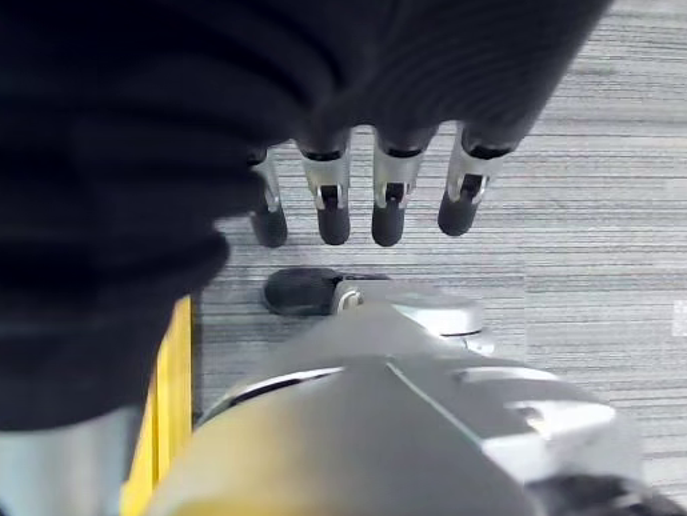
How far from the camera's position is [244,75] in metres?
0.062

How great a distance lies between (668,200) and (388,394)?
0.709m

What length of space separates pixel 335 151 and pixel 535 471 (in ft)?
0.342

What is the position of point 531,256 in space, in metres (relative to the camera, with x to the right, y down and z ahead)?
(0.273, -0.001, 0.622)

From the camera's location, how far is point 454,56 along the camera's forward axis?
0.262 feet

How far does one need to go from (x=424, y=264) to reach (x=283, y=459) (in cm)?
52.8

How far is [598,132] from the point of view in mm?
643

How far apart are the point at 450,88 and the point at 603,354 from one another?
0.658 m

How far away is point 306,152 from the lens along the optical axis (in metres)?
0.140

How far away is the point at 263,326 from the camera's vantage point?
0.590 metres

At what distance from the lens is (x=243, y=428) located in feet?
0.378

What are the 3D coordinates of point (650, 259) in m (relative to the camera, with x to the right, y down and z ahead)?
(0.449, 0.003, 0.632)

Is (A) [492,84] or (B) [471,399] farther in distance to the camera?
(B) [471,399]

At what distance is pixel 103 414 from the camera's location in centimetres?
6.8

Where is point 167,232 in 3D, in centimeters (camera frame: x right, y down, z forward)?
(-2.8, -0.4, 6.6)

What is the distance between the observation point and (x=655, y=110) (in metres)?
0.649

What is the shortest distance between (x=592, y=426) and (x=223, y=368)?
51.7 centimetres

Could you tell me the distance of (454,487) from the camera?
0.081 m

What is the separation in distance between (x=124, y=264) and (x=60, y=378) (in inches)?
0.77

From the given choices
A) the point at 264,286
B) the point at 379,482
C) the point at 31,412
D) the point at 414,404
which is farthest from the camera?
the point at 264,286

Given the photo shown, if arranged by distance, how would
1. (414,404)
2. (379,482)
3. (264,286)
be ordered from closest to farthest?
(379,482) → (414,404) → (264,286)

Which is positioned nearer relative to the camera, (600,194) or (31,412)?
(31,412)

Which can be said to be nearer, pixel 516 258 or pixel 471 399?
pixel 471 399
